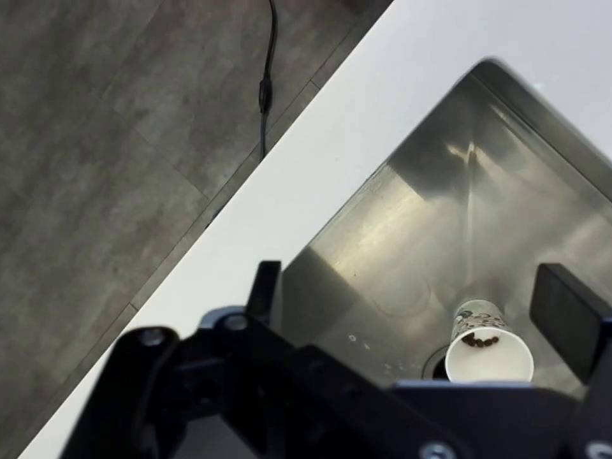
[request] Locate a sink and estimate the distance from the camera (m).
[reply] (436, 211), 0.59 m
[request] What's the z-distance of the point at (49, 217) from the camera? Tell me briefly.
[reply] Approximately 1.77 m.
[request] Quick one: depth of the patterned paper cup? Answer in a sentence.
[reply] It's 0.50 m away.
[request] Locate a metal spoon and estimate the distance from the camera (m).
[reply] No metal spoon in view, so I can't say.
